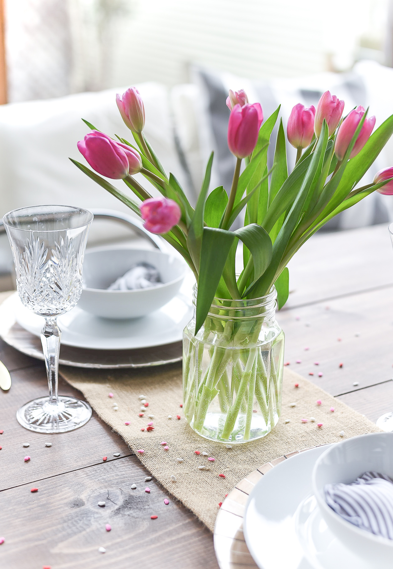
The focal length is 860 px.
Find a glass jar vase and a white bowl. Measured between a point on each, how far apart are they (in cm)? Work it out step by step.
Glass jar vase: at (234, 369), depth ≈ 74.2 cm
White bowl: at (118, 267), depth ≈ 104.6 cm
Difference across the image ≈ 15.9 cm
Depth difference = 104.6 − 74.2 = 30.4 cm
Straight-line distance = √(difference across the image² + depth difference²) = √(15.9² + 30.4²) = 34.3 cm
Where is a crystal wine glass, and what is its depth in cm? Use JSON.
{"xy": [49, 297], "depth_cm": 78.5}
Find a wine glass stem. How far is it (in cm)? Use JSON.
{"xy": [51, 355], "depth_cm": 79.6}
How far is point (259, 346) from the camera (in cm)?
74.8
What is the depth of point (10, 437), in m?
0.772
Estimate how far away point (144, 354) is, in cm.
91.0
